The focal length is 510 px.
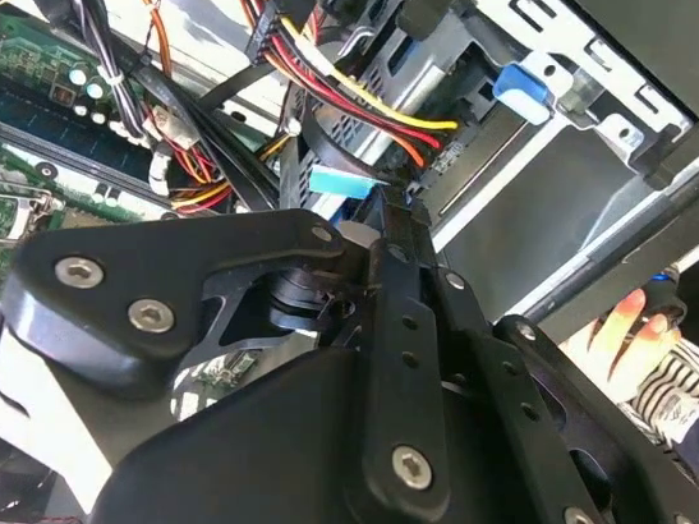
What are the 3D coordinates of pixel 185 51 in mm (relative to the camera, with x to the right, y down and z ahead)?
(-90, -116, 276)

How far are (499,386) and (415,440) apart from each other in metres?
0.025

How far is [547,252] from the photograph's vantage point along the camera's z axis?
0.688 feet

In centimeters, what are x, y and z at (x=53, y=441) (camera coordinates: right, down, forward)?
(-4.0, 2.4, 7.0)

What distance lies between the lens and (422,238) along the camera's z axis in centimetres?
13.8

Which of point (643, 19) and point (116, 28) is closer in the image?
point (643, 19)

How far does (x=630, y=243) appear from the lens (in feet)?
0.549

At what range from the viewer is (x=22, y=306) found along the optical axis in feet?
0.220

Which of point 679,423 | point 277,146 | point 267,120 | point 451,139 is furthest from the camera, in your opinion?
point 679,423

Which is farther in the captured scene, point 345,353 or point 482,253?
point 482,253

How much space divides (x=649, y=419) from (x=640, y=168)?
665 millimetres

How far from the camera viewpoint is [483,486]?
74mm

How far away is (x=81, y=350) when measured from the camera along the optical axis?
67mm

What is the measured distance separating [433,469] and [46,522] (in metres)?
0.338

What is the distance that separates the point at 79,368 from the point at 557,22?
120 millimetres

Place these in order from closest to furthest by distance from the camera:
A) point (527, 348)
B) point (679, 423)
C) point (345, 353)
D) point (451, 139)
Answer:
point (345, 353) → point (527, 348) → point (451, 139) → point (679, 423)

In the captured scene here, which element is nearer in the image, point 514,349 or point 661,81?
point 514,349

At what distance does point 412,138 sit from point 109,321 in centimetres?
10.5

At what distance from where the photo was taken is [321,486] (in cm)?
6.4

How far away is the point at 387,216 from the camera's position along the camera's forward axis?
136mm

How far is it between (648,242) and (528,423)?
113 mm

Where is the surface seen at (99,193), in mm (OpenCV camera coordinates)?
(-152, -41, 307)

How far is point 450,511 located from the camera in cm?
6.8
